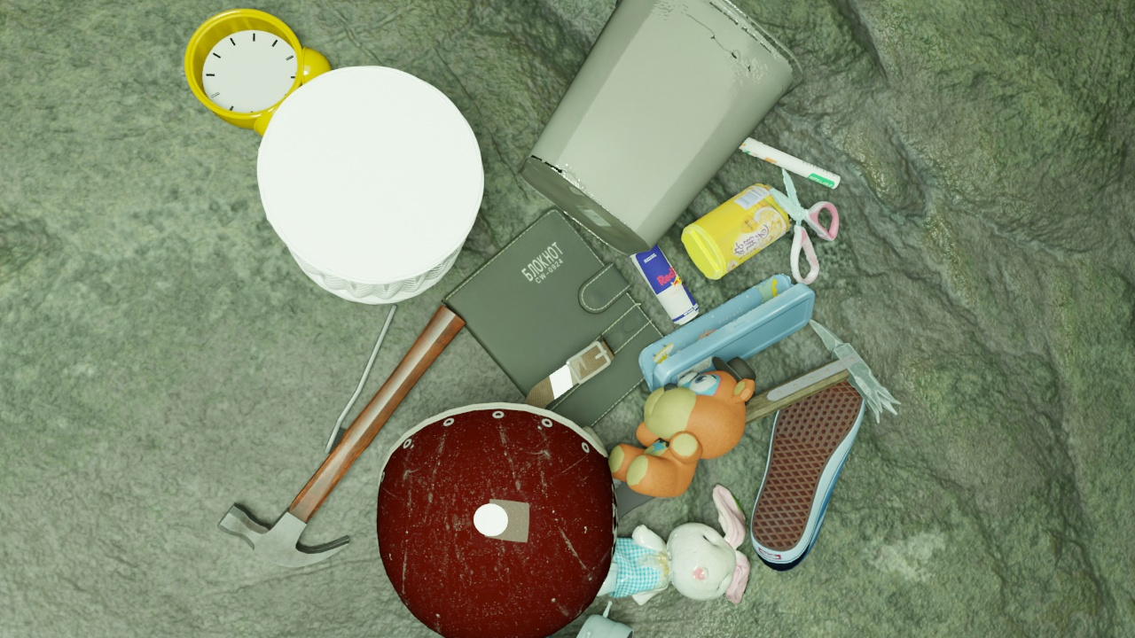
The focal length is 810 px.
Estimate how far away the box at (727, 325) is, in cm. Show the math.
Edges: (645, 382), (811, 289)
Physical span across the line of sight ≈ 20.8 cm
Apparent span = √((811 − 645)² + (382 − 289)²) = 190 px
Depth = focal length × physical span ÷ apparent span = 810 × 20.8 ÷ 190 = 88.7 cm
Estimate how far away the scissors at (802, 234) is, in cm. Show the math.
Edges: (782, 167), (813, 282)
Physical span across the line of sight ≈ 12.8 cm
Apparent span = √((813 − 782)² + (282 − 167)²) = 119 px
Depth = focal length × physical span ÷ apparent span = 810 × 12.8 ÷ 119 = 87.1 cm
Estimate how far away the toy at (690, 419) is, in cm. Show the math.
Edges: (615, 479), (745, 362)
Physical span across the line of sight ≈ 17.4 cm
Apparent span = √((745 − 615)² + (479 − 362)²) = 175 px
Depth = focal length × physical span ÷ apparent span = 810 × 17.4 ÷ 175 = 80.5 cm
